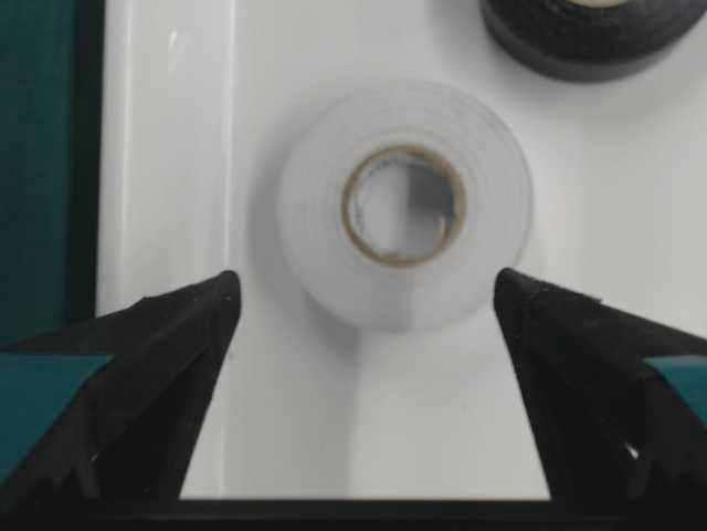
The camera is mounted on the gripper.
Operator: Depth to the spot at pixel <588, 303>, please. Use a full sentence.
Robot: The camera sees the spot at pixel <588, 303> at a depth of 13.2 centimeters.
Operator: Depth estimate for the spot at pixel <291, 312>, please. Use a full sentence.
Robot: The spot at pixel <291, 312> sits 23.0 centimeters from the camera.
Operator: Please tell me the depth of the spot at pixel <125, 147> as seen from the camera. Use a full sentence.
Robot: Seen from the camera, the spot at pixel <125, 147> lies at a depth of 20.9 centimeters.
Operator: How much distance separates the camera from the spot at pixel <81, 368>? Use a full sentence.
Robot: The depth at the spot at pixel <81, 368> is 10.0 centimeters.
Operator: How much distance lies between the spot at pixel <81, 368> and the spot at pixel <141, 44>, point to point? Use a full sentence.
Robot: The 3D distance between the spot at pixel <81, 368> and the spot at pixel <141, 44> comes to 13.9 centimeters.
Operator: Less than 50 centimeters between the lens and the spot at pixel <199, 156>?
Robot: yes
